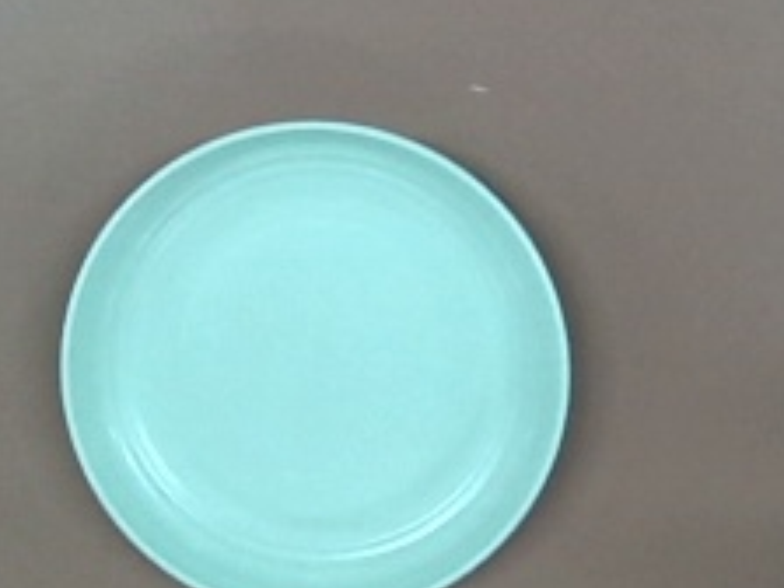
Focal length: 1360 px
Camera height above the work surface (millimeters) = 541
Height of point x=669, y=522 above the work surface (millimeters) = 0
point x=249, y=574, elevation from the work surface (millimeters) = 15
